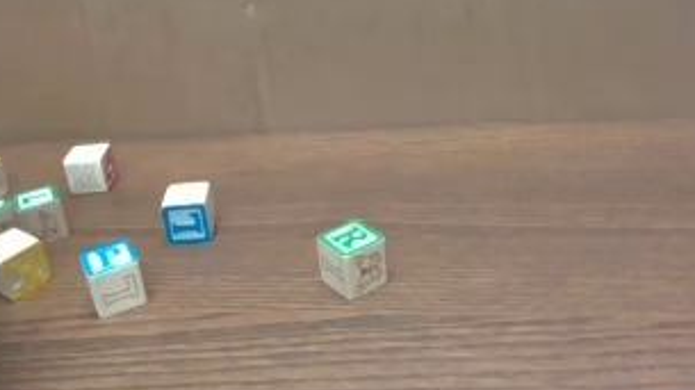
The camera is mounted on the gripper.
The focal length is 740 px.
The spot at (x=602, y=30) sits 22.7 inches from the camera.
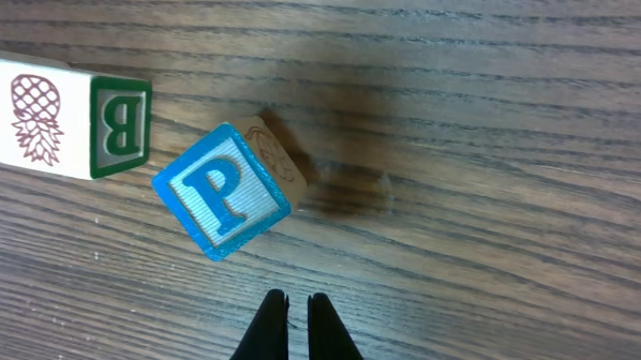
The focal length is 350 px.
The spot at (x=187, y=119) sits 4.7 inches from the camera.
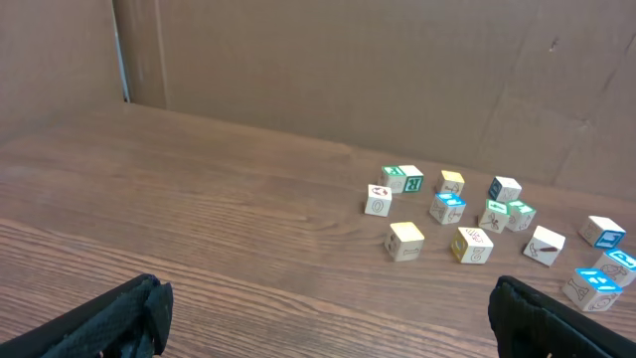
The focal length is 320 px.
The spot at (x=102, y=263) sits 12.0 inches from the camera.
